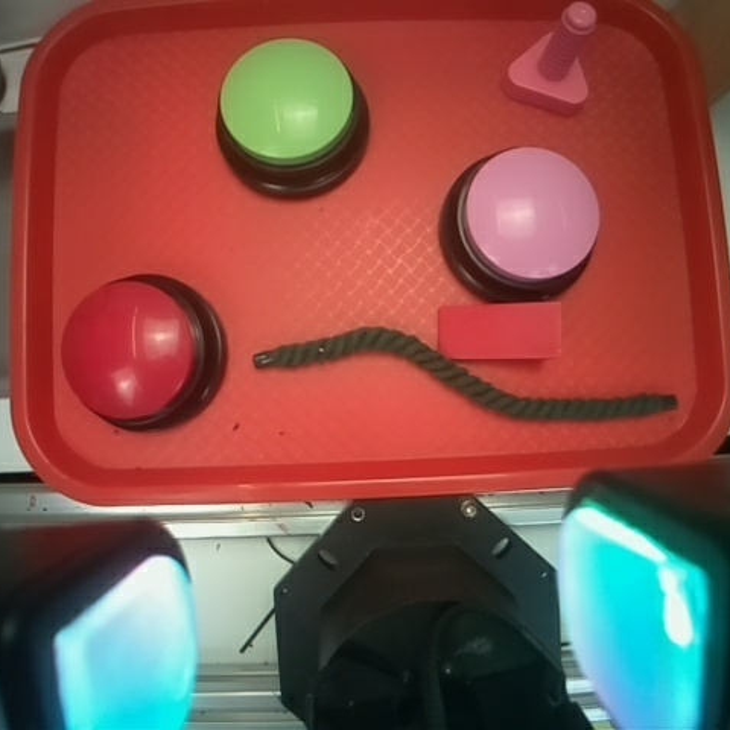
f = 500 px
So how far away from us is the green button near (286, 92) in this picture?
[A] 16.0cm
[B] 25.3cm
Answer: B
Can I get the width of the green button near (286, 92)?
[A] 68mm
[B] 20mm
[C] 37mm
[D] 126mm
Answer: A
